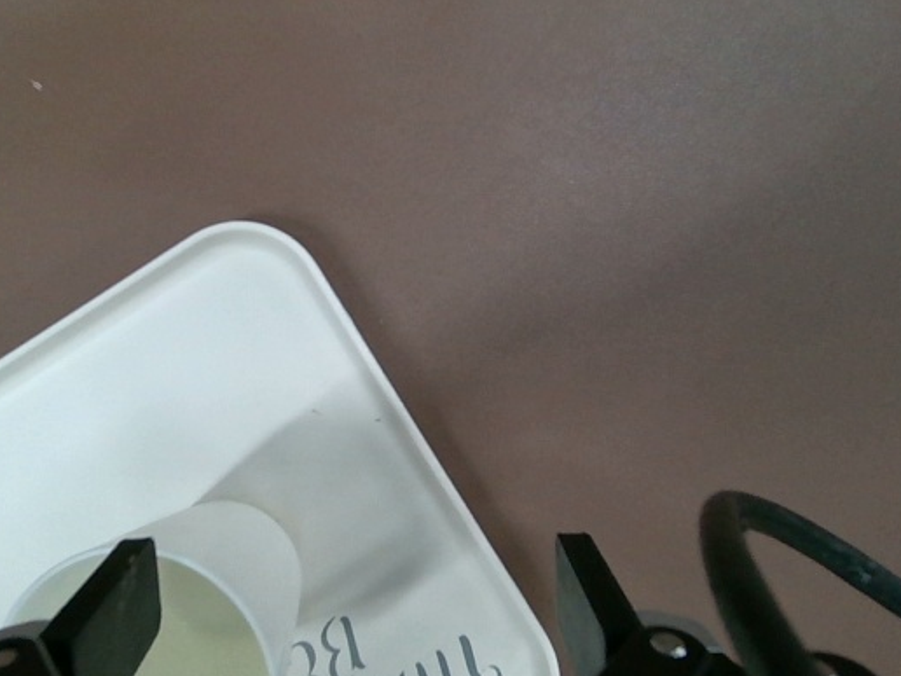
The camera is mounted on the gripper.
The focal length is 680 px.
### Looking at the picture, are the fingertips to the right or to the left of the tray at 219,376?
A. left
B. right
B.

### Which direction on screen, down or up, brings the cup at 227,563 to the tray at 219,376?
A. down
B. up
B.

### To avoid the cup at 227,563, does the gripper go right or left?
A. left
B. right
B.

